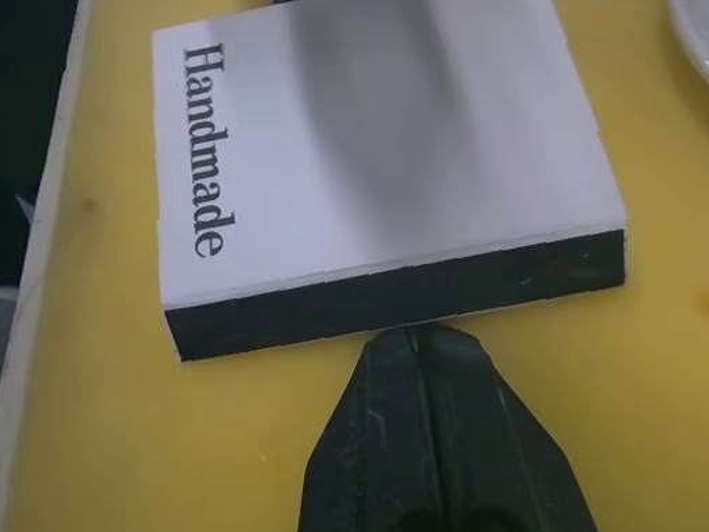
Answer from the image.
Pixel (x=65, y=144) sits 133 mm from the camera.
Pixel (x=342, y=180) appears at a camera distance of 101 mm.
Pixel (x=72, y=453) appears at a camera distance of 97 mm.
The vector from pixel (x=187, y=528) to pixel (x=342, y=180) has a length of 65 mm.
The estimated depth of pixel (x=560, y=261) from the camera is 93 mm.
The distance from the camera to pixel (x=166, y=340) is 106 mm.
